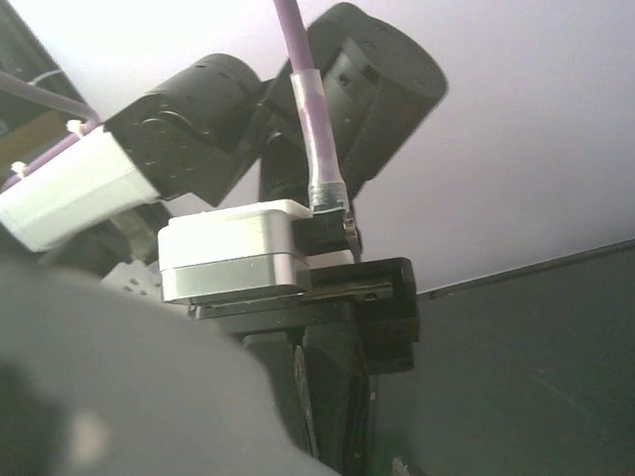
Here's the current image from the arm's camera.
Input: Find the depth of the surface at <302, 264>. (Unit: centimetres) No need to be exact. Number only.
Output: 14
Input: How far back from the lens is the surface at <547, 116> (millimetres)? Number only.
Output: 537
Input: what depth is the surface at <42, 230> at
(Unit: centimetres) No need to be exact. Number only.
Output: 33
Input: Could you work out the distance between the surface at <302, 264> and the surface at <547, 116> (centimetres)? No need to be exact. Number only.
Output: 52
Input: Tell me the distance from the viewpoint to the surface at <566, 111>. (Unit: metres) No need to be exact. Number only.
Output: 0.53
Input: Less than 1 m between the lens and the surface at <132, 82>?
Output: Yes.
